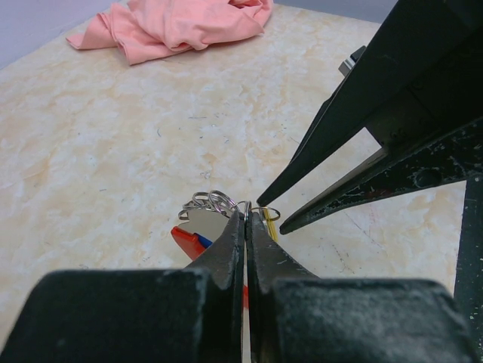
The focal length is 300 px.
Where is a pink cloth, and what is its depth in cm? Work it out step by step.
Location: (153, 29)
Endpoints: (85, 32), (263, 32)
Size in pixels = 263 − 85 = 178 px
Real size ≈ 30.2 cm
Distance from the camera = focal length × real size ÷ size in pixels = 300 × 30.2 ÷ 178 = 50.9 cm
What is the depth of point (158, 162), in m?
0.355
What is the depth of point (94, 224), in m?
0.306
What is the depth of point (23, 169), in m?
0.354
